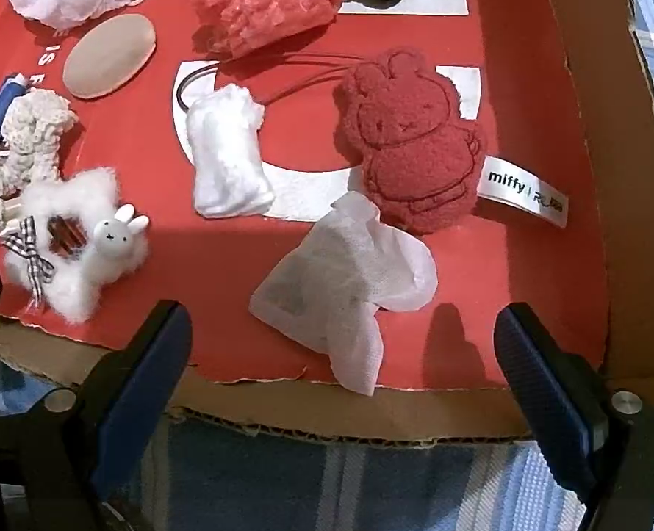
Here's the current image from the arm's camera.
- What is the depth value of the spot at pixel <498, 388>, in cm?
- Roughly 13.7 centimeters
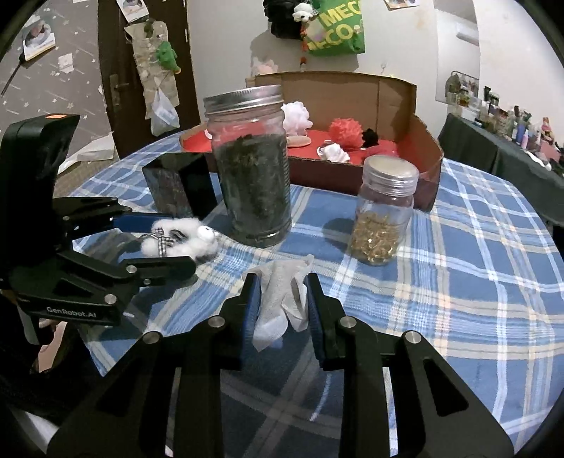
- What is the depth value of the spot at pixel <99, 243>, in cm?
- Roughly 19.8 centimeters
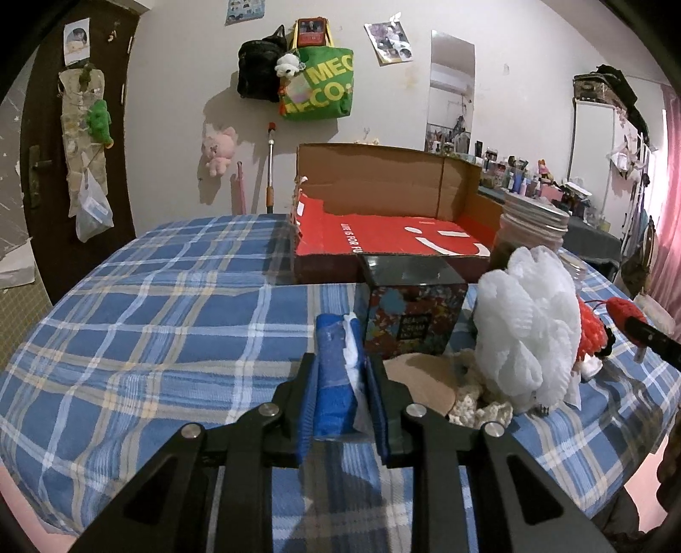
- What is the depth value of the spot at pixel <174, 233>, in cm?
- Roughly 40.2 centimeters
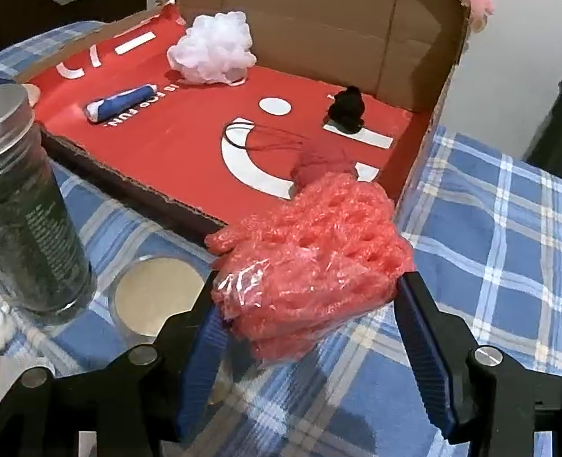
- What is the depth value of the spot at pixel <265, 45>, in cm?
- Roughly 41.5 centimeters
